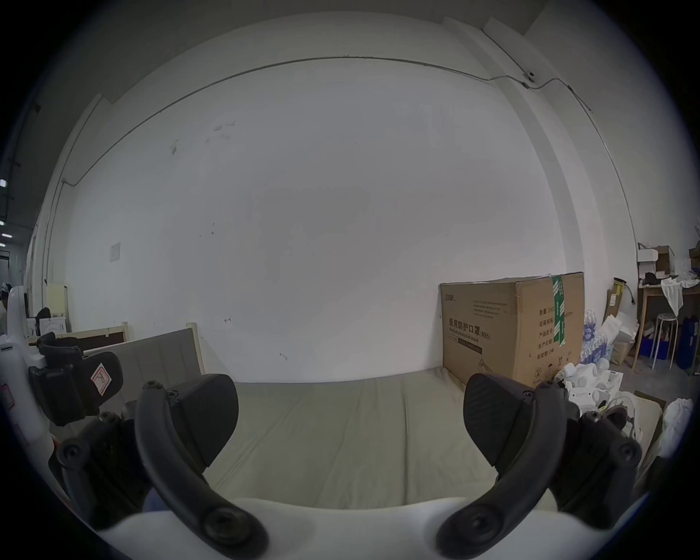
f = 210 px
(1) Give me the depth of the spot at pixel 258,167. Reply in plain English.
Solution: The camera's distance to the spot at pixel 258,167 comes out to 112.7 centimetres.
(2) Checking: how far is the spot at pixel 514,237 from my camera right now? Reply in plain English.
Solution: From the look of it, the spot at pixel 514,237 is 113.9 centimetres from the camera.
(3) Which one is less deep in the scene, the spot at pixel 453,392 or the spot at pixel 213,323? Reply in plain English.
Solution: Of the spot at pixel 453,392 and the spot at pixel 213,323, the shallower in depth is the spot at pixel 453,392.
